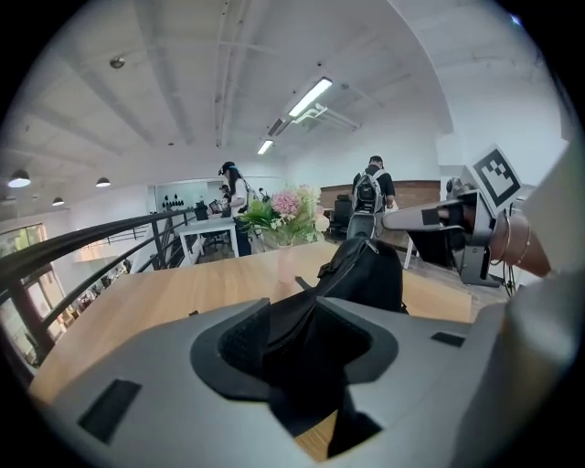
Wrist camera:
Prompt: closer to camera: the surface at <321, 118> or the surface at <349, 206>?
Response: surface at <321, 118>

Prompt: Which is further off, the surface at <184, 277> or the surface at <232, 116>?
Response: surface at <232, 116>

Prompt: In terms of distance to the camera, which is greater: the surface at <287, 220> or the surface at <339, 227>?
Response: surface at <339, 227>

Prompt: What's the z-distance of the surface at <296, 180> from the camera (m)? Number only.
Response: 5.29

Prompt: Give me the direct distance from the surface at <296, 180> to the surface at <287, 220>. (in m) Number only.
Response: 5.39

